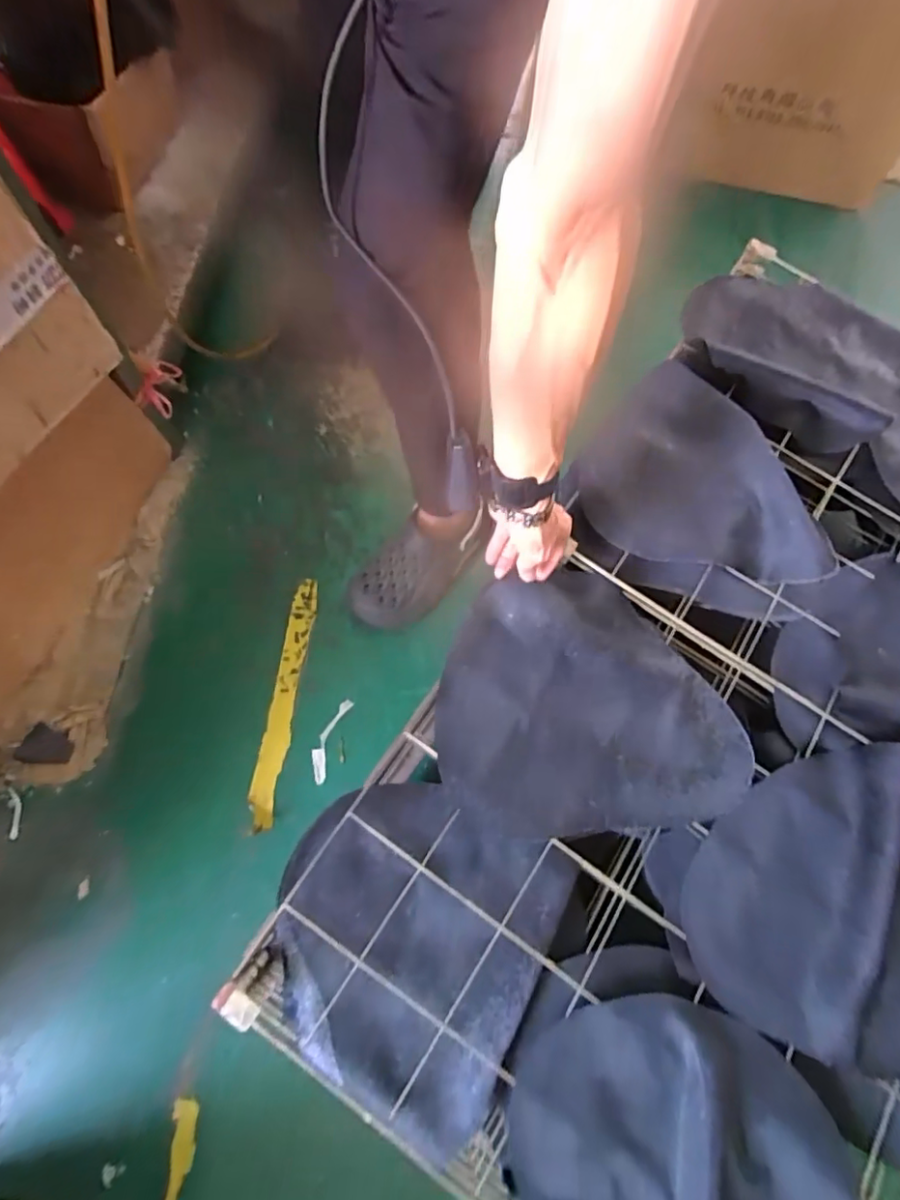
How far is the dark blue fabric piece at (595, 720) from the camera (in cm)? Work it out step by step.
Edge pixels: (434, 748), (753, 748)
Physical span ≈ 36.5 cm
Span in pixels = 753 - 434 = 319 px
Focal length ≈ 580 px
Distance = focal length * physical span / span in pixels = 580 * 36.5 / 319 = 66.4 cm
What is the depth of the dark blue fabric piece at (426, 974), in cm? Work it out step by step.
Edge pixels: (442, 785), (332, 1079)
Physical span ≈ 31.7 cm
Span in pixels = sqrt((442 - 332)^2 + (1079 - 785)^2) = 314 px
Distance = focal length * physical span / span in pixels = 580 * 31.7 / 314 = 58.6 cm
